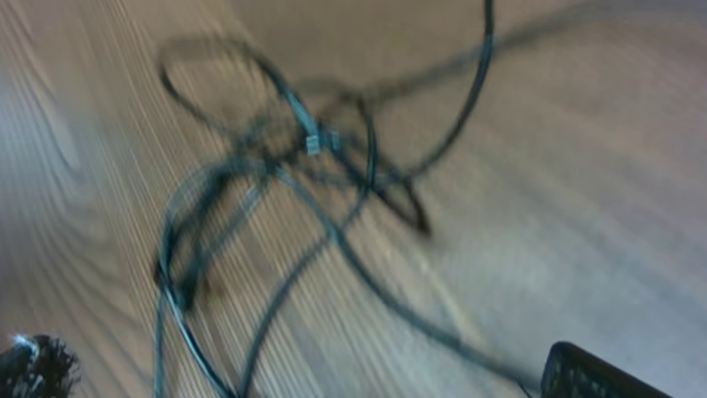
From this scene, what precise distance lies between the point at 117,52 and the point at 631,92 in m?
0.366

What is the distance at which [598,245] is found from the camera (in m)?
0.234

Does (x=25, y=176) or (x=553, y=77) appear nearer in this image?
(x=553, y=77)

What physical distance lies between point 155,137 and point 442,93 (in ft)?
0.667

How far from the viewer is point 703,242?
223 millimetres

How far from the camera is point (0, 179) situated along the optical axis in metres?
0.371

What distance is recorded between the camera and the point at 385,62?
11.81 inches

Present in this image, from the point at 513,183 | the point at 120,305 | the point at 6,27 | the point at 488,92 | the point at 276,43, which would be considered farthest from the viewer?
the point at 6,27

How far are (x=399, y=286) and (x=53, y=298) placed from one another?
24.2cm

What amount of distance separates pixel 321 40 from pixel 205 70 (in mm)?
91

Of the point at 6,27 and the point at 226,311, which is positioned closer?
the point at 226,311

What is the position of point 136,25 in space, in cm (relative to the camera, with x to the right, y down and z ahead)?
(-18.2, -14.5, 38.2)

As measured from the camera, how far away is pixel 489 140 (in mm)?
265

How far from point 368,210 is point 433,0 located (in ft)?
0.467

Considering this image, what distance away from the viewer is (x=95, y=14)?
1.328 ft

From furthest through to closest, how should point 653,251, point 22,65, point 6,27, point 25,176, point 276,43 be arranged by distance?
point 6,27 → point 22,65 → point 25,176 → point 276,43 → point 653,251

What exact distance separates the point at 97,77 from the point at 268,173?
0.640 feet

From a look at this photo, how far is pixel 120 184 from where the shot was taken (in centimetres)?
33.0

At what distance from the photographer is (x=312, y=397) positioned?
0.247m

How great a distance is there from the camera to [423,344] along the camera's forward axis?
0.241m

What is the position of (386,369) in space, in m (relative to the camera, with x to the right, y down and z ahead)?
(0.016, 0.085, 0.242)

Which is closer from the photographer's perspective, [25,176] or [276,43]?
[276,43]

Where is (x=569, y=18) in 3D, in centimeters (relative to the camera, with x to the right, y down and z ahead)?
(12.0, -10.1, 27.5)
